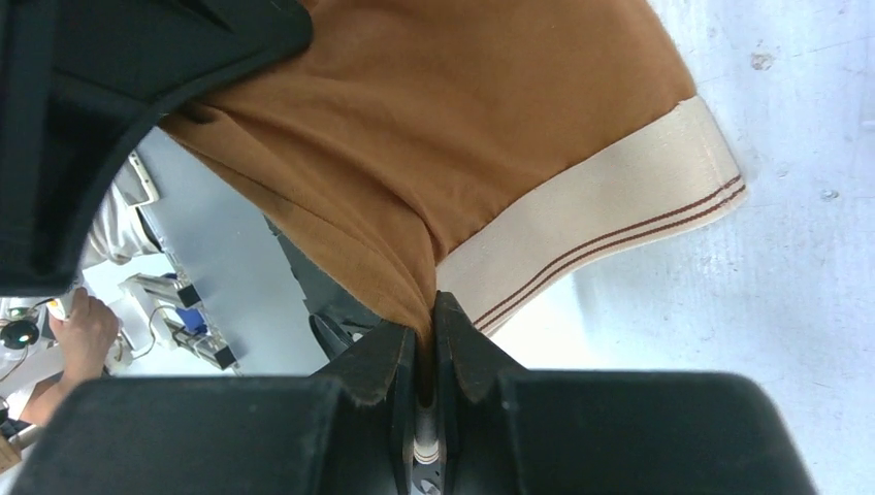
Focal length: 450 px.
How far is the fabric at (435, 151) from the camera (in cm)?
13.0
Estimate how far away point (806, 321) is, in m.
0.147
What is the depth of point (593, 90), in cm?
14.1
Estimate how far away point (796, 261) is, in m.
0.141
